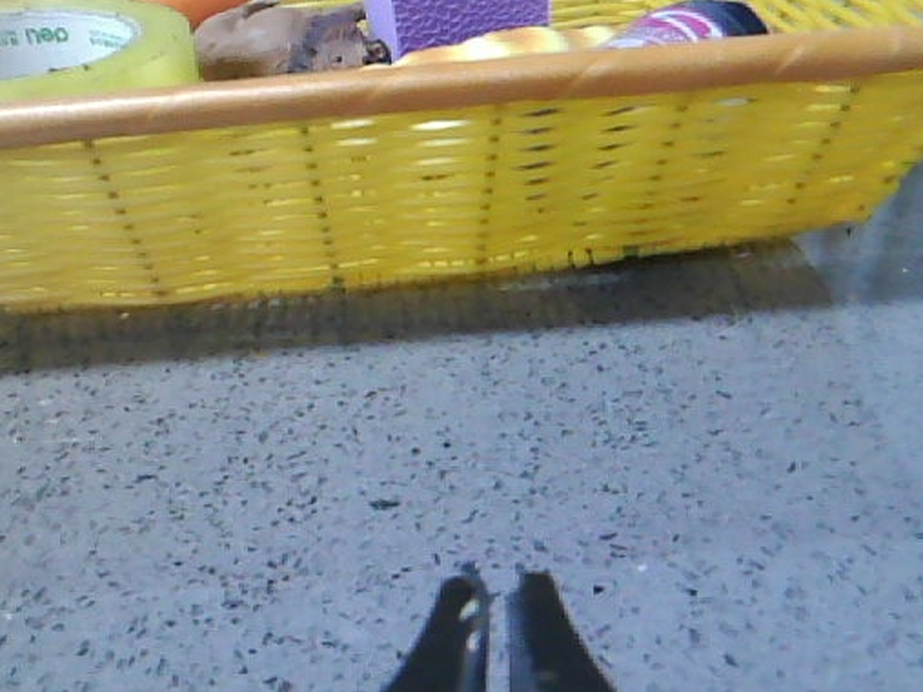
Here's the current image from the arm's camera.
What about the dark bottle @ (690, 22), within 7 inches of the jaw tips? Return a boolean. False
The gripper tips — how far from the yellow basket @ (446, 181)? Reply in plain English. Distance from the claw tips to the yellow basket @ (446, 181) is estimated at 4.9 inches.
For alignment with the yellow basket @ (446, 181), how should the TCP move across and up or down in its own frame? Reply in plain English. To line the gripper up with the yellow basket @ (446, 181) in its own frame, it should move 0.3 inches to the left and 1.8 inches up.
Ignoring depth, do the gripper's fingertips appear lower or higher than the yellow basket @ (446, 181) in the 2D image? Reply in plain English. In the 2D image, the gripper's fingertips appear lower than the yellow basket @ (446, 181).
